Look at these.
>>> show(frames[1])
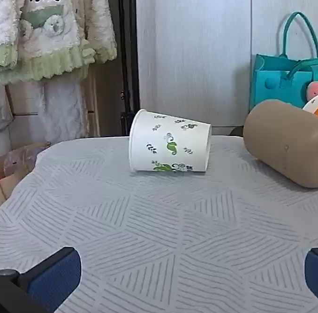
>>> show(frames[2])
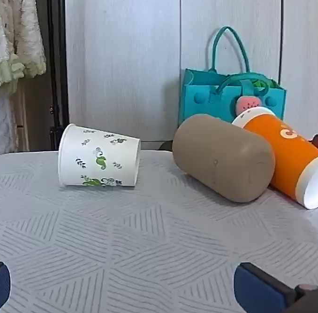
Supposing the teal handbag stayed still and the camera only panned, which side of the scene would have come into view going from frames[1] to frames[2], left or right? Right.
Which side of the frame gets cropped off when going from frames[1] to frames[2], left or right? Left.
